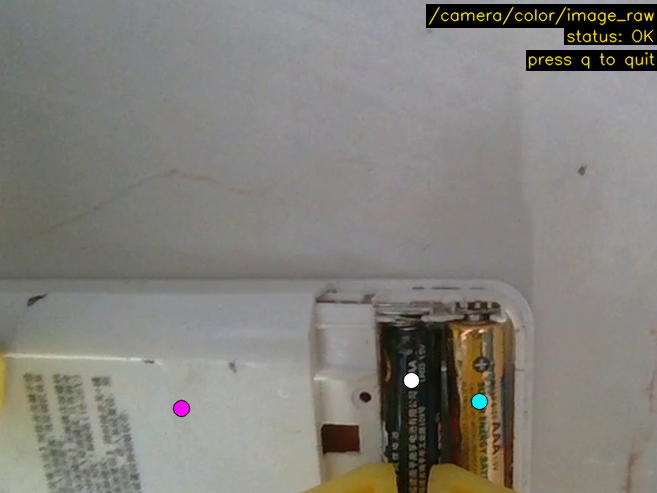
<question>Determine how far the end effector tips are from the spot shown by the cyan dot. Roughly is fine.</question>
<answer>2 cm</answer>
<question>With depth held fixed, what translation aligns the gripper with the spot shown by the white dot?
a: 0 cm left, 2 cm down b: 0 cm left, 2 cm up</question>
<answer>b</answer>
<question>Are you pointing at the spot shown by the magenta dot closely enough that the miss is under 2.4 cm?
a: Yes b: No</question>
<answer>b</answer>
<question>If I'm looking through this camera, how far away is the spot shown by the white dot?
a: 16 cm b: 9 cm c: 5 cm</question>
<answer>b</answer>
